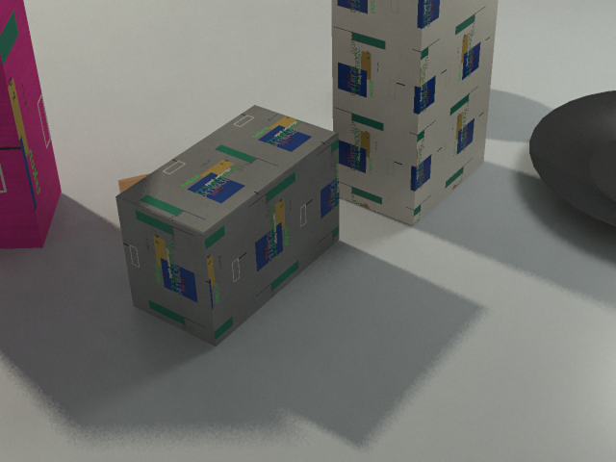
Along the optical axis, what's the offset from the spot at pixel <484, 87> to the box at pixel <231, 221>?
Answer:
-0.133 m.
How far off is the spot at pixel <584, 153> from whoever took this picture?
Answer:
0.703 m.
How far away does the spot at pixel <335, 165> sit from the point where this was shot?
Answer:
0.603 m.
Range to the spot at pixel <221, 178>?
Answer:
0.556 m.
